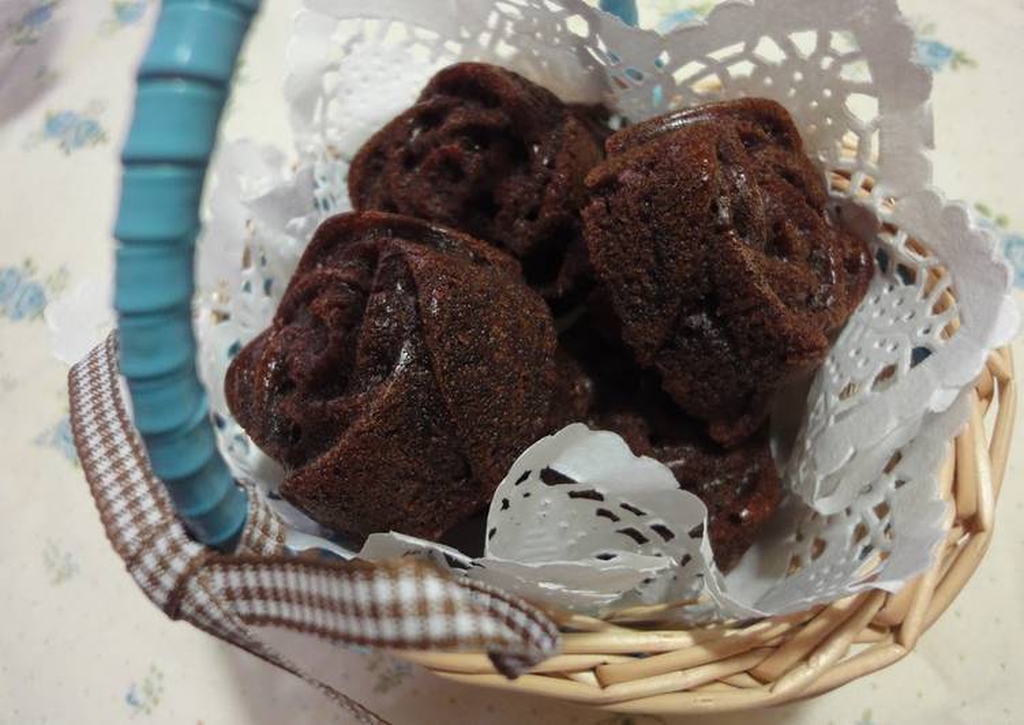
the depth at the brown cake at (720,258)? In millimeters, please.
The distance from the camera to the brown cake at (720,258) is 209mm.
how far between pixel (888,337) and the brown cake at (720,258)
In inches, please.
Between pixel (888,337) and the brown cake at (720,258), the distance is 1.7in.
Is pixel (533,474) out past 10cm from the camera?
yes
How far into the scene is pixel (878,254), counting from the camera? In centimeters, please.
The estimated depth of pixel (878,254) from the camera is 24.0cm.
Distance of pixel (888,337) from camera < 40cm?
yes
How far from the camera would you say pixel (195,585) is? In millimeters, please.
Measured from the camera, pixel (195,585) is 187mm away.
